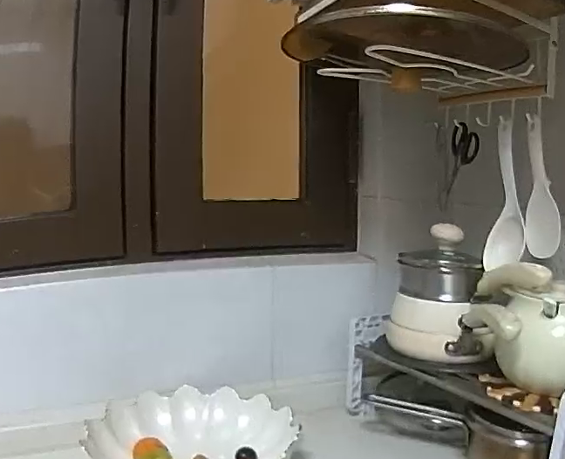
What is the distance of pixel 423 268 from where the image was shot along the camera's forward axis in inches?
28.89

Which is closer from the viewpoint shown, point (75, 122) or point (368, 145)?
point (75, 122)

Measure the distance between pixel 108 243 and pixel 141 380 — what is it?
0.22 meters

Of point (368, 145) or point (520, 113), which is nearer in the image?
point (520, 113)

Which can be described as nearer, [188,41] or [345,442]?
[345,442]

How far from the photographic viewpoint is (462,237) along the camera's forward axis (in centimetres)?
75.2

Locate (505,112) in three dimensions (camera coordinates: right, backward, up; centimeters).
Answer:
(30.4, -70.1, 17.9)

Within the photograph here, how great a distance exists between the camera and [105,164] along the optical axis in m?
0.80

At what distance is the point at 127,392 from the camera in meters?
0.76

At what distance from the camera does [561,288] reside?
23.24 inches

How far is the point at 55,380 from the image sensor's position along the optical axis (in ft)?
2.35

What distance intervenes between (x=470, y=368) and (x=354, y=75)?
1.418 feet

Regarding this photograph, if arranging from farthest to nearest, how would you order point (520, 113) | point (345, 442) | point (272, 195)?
point (272, 195), point (345, 442), point (520, 113)

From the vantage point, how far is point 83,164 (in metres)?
0.79

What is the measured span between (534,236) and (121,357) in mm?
604

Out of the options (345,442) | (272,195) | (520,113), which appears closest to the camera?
(520,113)

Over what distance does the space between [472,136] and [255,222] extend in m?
0.37

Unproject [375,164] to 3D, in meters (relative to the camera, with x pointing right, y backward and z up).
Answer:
(0.156, -0.912, 0.115)

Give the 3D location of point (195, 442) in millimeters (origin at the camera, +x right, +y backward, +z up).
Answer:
(-125, -714, -299)

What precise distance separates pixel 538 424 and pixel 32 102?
2.702 feet

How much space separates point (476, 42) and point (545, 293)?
307 mm

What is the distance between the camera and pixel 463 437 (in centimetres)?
75.6

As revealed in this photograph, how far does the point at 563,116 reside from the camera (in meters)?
0.71
